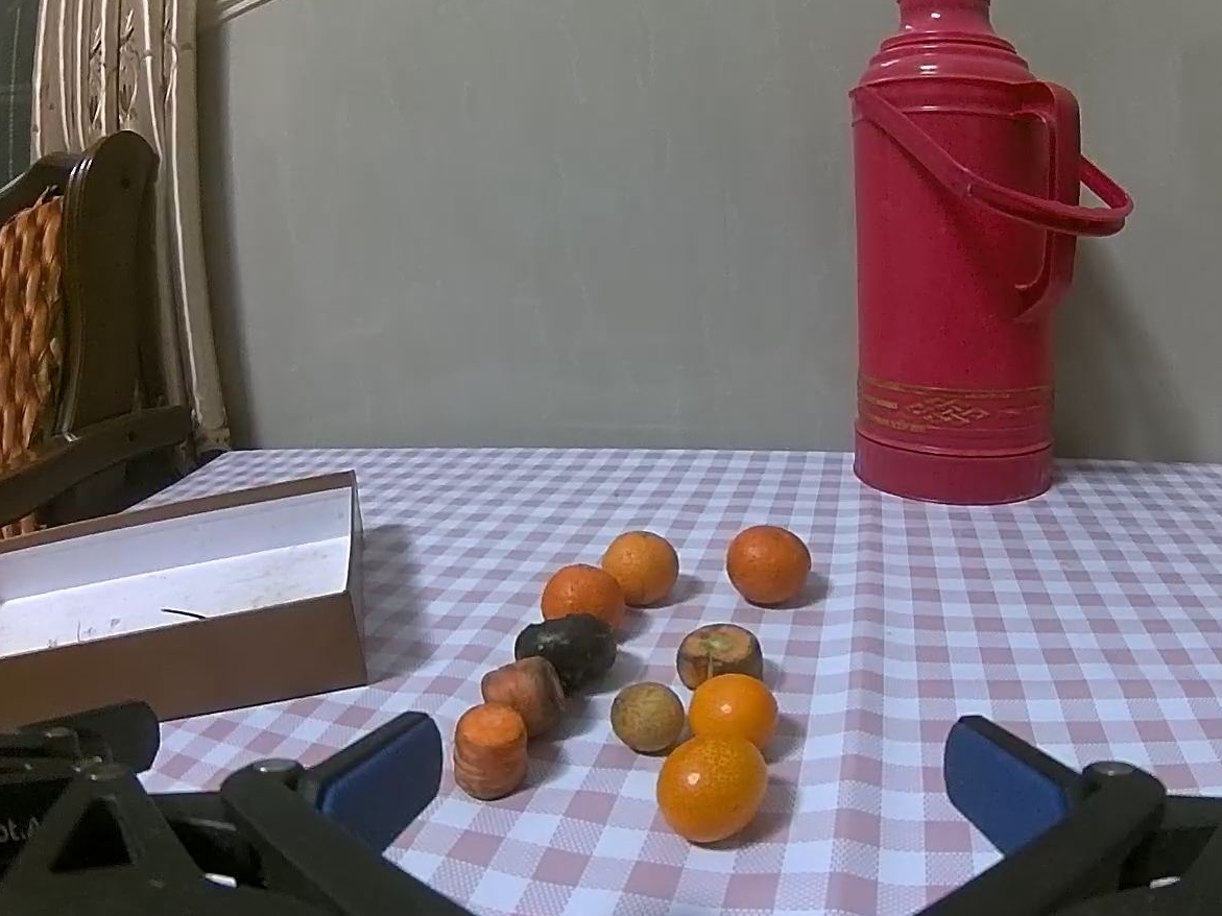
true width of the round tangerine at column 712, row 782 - 3 cm
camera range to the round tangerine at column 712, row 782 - 22 cm
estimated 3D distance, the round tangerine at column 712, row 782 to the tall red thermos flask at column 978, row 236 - 39 cm
